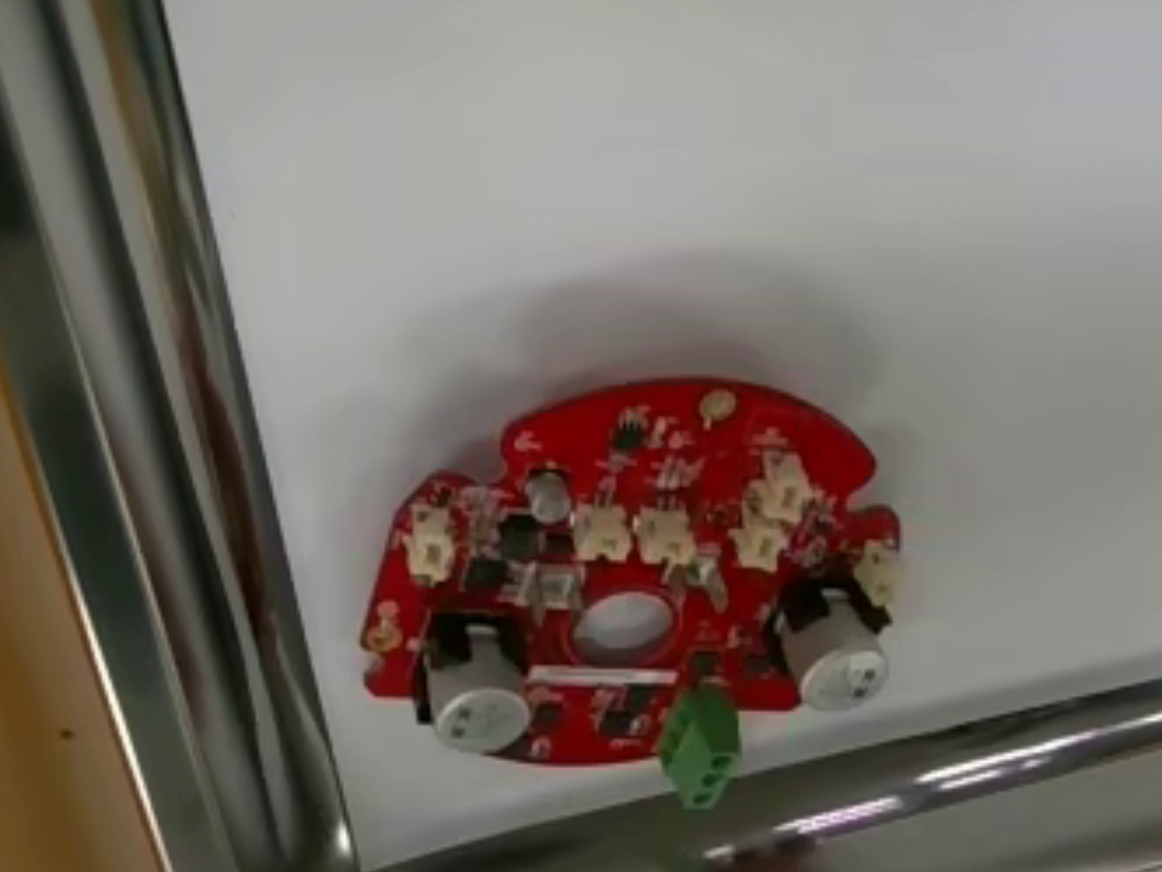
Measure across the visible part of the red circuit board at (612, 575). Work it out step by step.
True size ≈ 8.6 cm
Opposite edges: (368, 651), (853, 502)
Apparent size = sqrt((853 - 368)^2 + (651 - 502)^2) = 507 px
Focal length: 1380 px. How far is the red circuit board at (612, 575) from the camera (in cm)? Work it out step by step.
Depth = focal length * true size / apparent size = 1380 * 8.6 / 507 = 23.4 cm
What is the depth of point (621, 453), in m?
0.217
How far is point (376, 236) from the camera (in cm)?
21.0
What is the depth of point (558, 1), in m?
0.201
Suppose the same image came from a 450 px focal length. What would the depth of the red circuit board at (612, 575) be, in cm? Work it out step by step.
Depth = focal length * true size / apparent size = 450 * 8.6 / 507 = 7.6 cm
